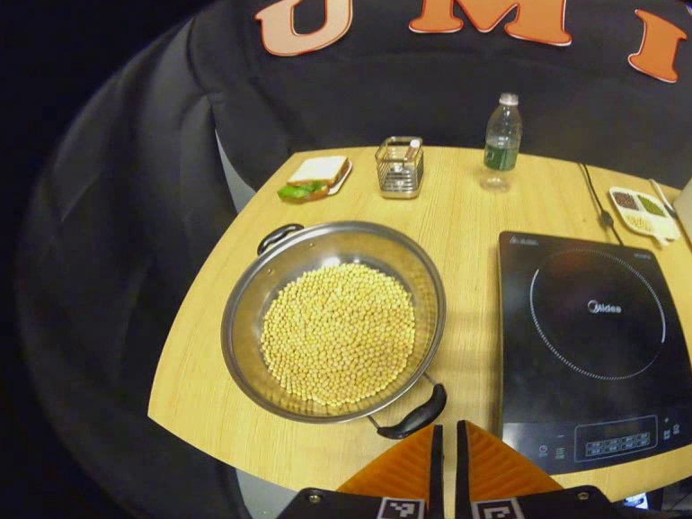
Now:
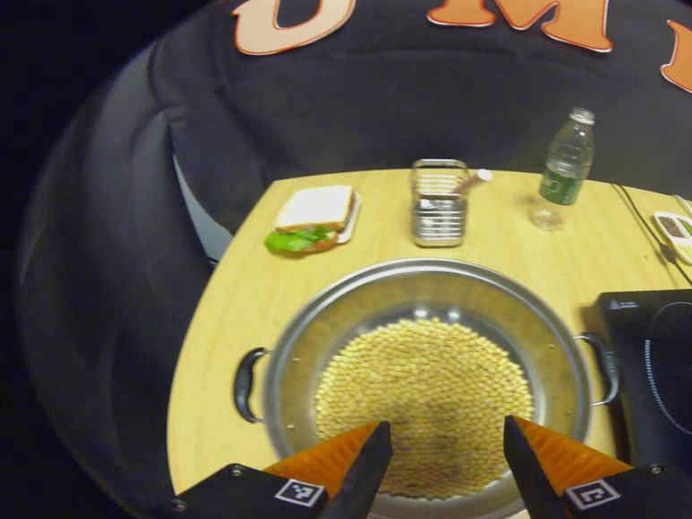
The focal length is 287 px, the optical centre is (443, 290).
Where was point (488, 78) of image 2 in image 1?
[462, 73]
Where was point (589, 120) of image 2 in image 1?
[513, 102]
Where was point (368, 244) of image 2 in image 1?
[350, 195]
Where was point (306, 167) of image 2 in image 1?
[321, 143]
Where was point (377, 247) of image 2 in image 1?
[355, 198]
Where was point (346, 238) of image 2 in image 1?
[335, 191]
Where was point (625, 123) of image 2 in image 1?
[595, 109]
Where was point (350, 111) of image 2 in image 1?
[355, 100]
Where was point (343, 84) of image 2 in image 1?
[349, 79]
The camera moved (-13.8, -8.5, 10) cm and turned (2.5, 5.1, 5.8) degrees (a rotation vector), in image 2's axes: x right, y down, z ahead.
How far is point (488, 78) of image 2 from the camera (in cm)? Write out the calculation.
Match in image 1: (462, 73)
Lens distortion: too large to triangulate
Estimated depth ≈ 39.1 cm
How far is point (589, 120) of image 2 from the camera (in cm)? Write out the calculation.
Match in image 1: (513, 102)
Lens distortion: too large to triangulate
Estimated depth ≈ 27.4 cm
